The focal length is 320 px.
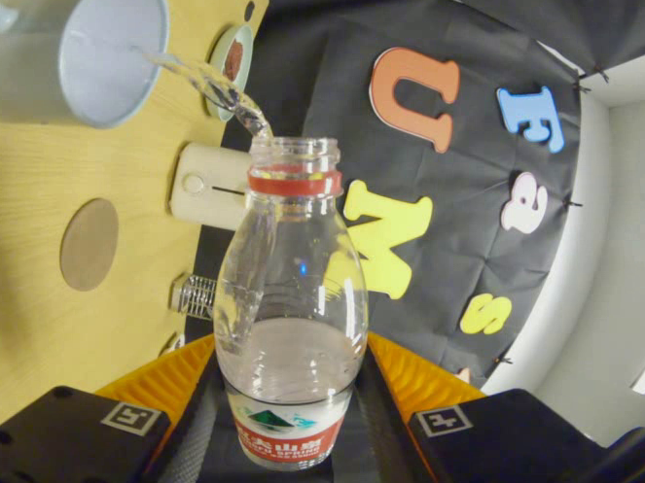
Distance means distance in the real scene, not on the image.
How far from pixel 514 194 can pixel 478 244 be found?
0.262 metres

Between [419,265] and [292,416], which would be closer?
[292,416]

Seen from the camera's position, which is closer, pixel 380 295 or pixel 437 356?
pixel 380 295

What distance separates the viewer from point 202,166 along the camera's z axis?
0.418m

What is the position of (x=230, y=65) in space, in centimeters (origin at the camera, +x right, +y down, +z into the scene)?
(-15.7, -35.3, 46.2)

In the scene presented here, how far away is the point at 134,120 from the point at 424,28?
95.8 cm

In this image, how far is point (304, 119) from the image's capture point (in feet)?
2.528

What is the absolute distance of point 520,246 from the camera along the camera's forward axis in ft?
3.615

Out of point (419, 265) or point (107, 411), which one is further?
point (419, 265)

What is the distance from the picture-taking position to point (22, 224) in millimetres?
151

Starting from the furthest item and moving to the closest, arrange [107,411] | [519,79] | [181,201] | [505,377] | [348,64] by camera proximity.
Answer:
[505,377] > [519,79] > [348,64] > [181,201] > [107,411]

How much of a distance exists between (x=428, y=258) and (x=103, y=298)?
90.7cm

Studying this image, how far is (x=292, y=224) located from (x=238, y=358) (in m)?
0.058

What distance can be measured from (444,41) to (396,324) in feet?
3.580

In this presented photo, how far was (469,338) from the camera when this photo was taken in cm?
116.6

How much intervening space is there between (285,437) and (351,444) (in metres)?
1.261

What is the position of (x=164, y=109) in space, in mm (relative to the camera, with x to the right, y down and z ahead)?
(-192, -184, 325)

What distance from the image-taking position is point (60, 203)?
0.632 feet

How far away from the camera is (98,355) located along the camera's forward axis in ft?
0.961

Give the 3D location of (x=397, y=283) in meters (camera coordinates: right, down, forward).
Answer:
(0.237, 0.153, 0.982)

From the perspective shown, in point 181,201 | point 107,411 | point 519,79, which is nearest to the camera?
point 107,411

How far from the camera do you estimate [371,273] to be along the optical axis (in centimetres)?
94.6

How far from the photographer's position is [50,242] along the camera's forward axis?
0.616 ft
